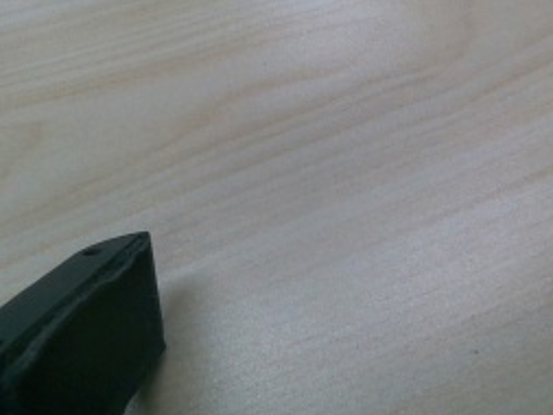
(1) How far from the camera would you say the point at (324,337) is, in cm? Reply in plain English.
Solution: The distance from the camera to the point at (324,337) is 9.5cm.
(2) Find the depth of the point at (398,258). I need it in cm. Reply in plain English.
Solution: The point at (398,258) lies at roughly 10.1cm from the camera.
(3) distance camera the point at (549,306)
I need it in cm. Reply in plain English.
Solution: Along the camera's viewing axis, the point at (549,306) is 9.2cm out.
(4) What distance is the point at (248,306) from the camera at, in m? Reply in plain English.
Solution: From the lens, the point at (248,306) is about 0.100m away.
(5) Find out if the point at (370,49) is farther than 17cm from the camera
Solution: no
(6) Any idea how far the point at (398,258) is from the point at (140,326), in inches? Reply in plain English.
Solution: From the point at (398,258) to the point at (140,326) it is 2.1in.
